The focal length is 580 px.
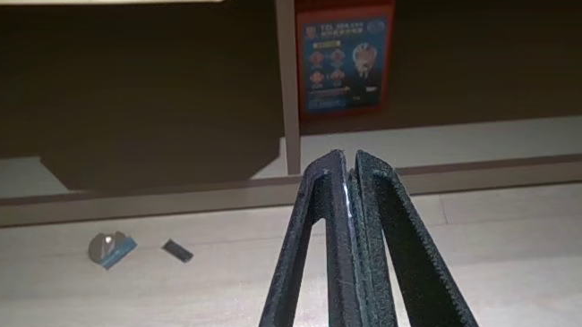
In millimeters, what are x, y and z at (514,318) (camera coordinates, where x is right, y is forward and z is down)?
(298, 760, 208)

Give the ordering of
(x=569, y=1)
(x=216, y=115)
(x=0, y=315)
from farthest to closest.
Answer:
(x=569, y=1) → (x=216, y=115) → (x=0, y=315)

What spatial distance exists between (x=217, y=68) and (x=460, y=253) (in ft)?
1.58

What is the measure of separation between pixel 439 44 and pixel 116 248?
61.6 centimetres

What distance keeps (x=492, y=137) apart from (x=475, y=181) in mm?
71

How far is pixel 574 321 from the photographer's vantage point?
29.68 inches

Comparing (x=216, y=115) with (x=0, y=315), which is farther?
(x=216, y=115)

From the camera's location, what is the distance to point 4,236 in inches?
34.20

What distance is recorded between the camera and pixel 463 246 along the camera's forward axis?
832mm

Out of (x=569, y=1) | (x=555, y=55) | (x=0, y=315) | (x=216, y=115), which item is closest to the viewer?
(x=0, y=315)

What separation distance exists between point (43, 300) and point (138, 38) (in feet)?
1.55

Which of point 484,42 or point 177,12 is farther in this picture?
point 177,12

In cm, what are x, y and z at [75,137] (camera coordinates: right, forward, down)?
(-32.6, 88.7, -3.8)

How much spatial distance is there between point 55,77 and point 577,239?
854 mm

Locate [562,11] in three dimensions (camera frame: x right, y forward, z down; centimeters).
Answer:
(47.5, 102.6, -26.6)

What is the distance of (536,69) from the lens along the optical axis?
94.0 centimetres

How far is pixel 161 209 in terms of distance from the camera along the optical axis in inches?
33.96

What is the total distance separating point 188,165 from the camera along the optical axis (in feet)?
2.77

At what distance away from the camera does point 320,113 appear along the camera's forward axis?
0.88 meters

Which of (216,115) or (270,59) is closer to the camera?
(216,115)

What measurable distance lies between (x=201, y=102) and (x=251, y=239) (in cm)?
23.5

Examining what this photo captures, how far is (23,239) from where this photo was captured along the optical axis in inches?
33.97

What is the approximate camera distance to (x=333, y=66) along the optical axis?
0.82 meters
